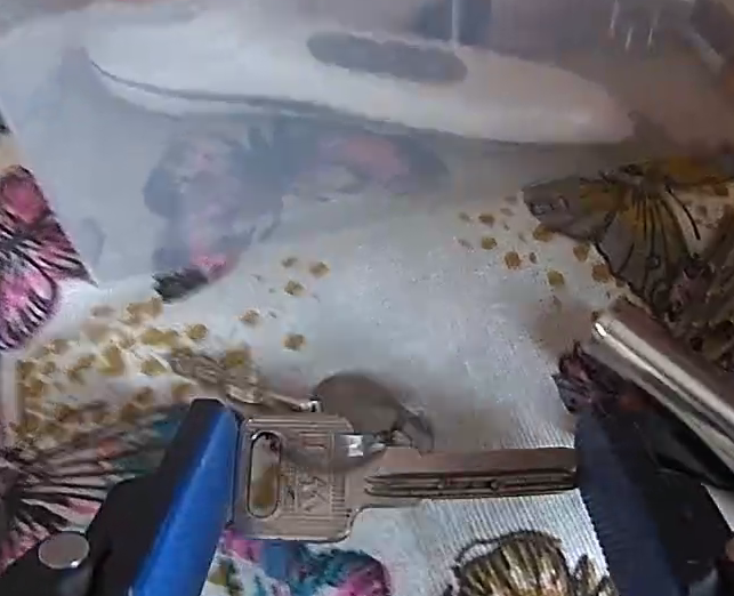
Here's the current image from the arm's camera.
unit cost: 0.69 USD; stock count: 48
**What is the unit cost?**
The unit cost is 0.69 USD.

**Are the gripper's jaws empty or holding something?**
The jaws are holding something between them.

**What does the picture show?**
A gripper with blue-edged jaws holds a metal key above a pale cloth with colourful butterfly patterns, with a white object behind it.

**Pixel (x=362, y=276) vs pixel (x=495, y=489), which is nearer the lens? Answer in a sentence.**
That would be pixel (x=495, y=489).

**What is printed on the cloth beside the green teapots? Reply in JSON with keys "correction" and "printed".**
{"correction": "there are no green teapots in view", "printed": "butterflies and gold dots"}

**What's the depth of the silver key at (x=387, y=482) in this frame in inches? Answer in a sentence.**
It's 5.0 inches away.

**Can you tell how far pixel (x=711, y=544) is from the camera in inches? Tell me briefly.**
Looks like 2.9 inches.

